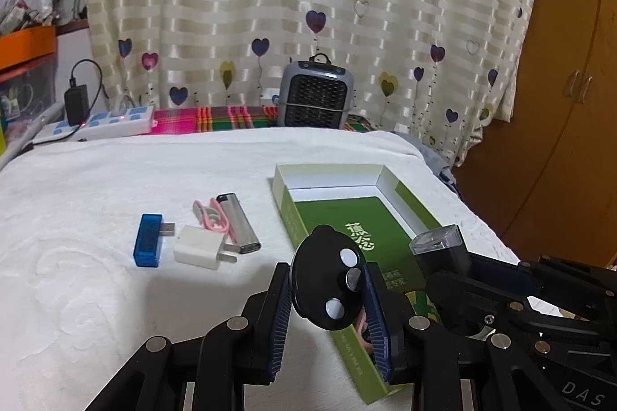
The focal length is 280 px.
[request] To pick up the grey small fan heater, how wide is it across?
[reply] Approximately 11.8 cm.
[request] Camera-wise, the silver cylindrical lighter or the blue translucent USB stick, which is closer?
[reply] The blue translucent USB stick is nearer.
[request] For this photo, is the white plug adapter or the grey small fan heater closer to the camera?
[reply] Going with the white plug adapter.
